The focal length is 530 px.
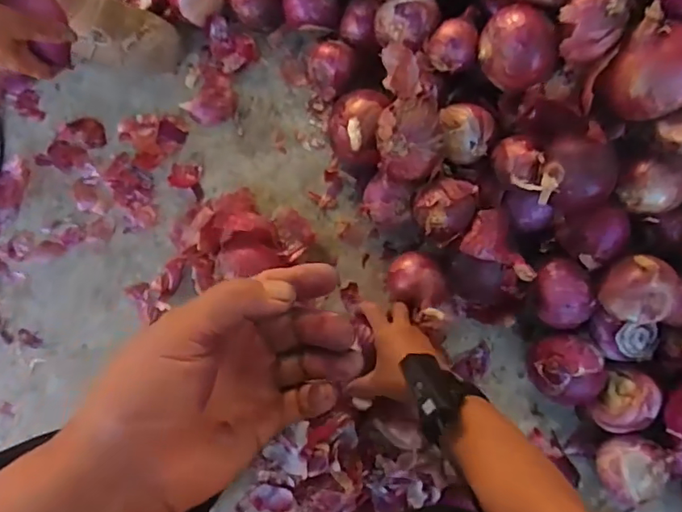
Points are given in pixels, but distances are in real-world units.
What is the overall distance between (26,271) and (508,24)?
0.685 m

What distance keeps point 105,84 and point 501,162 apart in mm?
560

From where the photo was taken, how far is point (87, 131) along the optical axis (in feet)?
2.392

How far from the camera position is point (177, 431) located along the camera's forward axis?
0.701ft

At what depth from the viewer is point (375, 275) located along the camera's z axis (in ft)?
2.406

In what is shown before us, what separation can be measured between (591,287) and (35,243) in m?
0.733

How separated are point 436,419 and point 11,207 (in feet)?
2.058

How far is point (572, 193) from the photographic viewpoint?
0.593m

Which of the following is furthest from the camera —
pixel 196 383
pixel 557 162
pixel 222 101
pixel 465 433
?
pixel 222 101

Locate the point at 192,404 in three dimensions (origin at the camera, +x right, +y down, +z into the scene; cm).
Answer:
(-6.1, 6.1, 21.7)

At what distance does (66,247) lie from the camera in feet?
2.360

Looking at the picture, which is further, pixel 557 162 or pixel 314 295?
pixel 557 162

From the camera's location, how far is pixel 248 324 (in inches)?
10.63

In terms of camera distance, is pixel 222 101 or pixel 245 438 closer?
pixel 245 438

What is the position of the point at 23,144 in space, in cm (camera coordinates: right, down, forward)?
(-44.3, -15.6, 73.3)

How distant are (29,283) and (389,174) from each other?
50.6 centimetres

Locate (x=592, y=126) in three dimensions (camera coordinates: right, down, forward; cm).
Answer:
(29.4, -15.1, 61.0)

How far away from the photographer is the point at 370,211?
0.690 meters

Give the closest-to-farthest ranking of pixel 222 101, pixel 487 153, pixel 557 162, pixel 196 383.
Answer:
pixel 196 383
pixel 557 162
pixel 487 153
pixel 222 101

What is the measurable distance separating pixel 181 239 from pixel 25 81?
0.318 metres

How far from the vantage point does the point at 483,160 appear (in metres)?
0.690

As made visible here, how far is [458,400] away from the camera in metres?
0.484

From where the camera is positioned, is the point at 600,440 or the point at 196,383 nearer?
the point at 196,383
